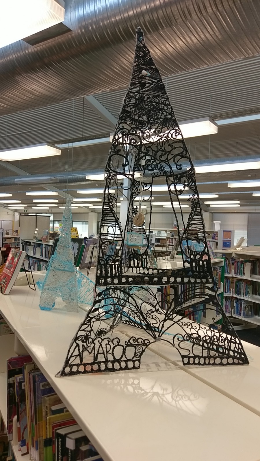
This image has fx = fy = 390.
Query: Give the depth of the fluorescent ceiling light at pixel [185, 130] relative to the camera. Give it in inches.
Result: 169.3 in or so.
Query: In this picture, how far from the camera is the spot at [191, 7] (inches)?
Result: Looks like 105.9 in.
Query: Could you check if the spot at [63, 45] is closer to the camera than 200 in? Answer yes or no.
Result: yes
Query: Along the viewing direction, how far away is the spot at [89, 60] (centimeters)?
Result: Roughly 313.8 cm.
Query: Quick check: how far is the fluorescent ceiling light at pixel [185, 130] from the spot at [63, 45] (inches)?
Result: Close to 67.3 in.
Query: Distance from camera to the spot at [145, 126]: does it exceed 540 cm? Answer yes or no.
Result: no
